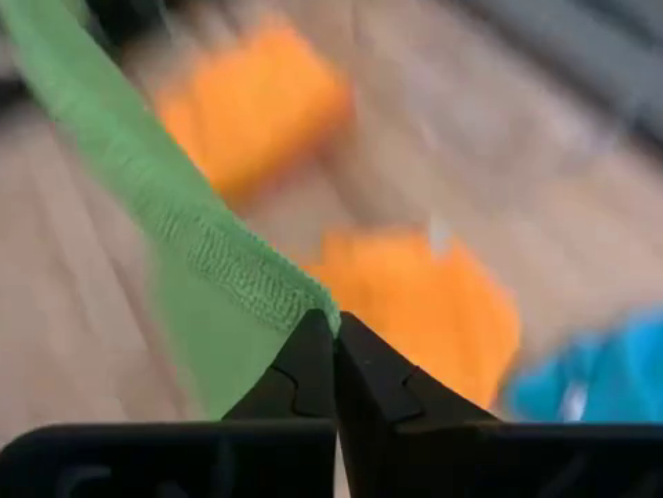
please estimate depth for the surface at 131,31
(in millimetres) Return JSON. Answer: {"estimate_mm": 621}
Measured from the camera, is the surface at 558,300 farther than the surface at 343,24? Return JSON. Answer: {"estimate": false}
What's the camera depth reading for the surface at 53,127 (millimetres)? Return JSON. Answer: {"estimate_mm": 581}
